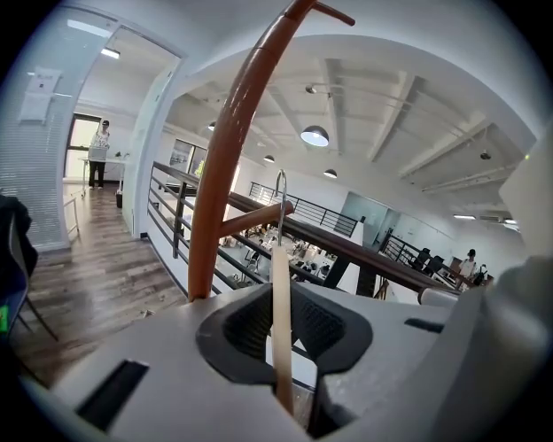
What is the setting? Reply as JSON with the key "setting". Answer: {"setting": "upper floor of an open office"}
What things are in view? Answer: Brown branched rack, gripper, railing, ceiling lamps, people, chairs
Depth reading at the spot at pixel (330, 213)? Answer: 5.79 m.
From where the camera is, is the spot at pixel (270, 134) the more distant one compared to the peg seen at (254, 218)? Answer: Yes.
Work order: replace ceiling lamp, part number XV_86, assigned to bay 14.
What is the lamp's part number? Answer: The lamp's part number is XV_86.
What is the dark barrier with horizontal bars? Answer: A railing
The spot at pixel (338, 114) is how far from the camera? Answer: 3.01 m.
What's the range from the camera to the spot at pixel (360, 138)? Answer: 3.70 m.
